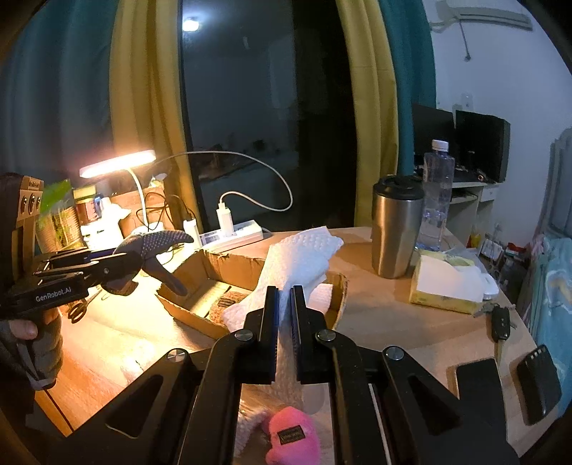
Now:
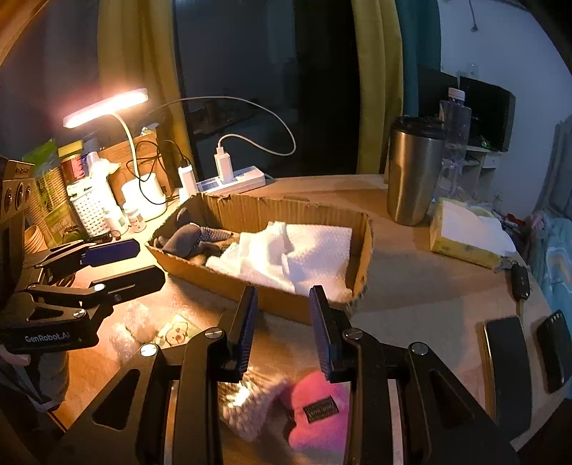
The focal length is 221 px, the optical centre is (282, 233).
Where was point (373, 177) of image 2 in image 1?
[363, 230]
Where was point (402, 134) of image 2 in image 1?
[382, 198]
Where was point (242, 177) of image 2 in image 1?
[241, 231]
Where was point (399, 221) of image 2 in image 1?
[381, 274]
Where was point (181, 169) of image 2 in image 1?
[186, 222]
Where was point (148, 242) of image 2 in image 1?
[157, 291]
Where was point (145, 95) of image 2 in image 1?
[154, 155]
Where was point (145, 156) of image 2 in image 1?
[153, 205]
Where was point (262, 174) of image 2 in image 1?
[260, 229]
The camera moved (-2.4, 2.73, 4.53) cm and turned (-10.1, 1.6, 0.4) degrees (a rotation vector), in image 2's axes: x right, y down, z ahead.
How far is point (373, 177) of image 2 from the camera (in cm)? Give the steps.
Same point in image 1: (363, 230)
Lens distortion: too large to triangulate
Depth ≈ 47.0 cm
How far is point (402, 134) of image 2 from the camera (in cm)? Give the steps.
Same point in image 1: (382, 198)
Lens distortion: too large to triangulate
Depth ≈ 24.4 cm
